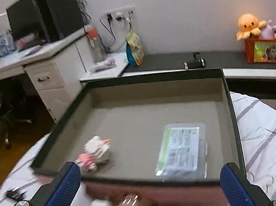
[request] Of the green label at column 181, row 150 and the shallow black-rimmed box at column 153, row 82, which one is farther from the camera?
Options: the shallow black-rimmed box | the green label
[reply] the shallow black-rimmed box
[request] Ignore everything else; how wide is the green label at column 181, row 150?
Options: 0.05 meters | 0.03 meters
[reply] 0.05 meters
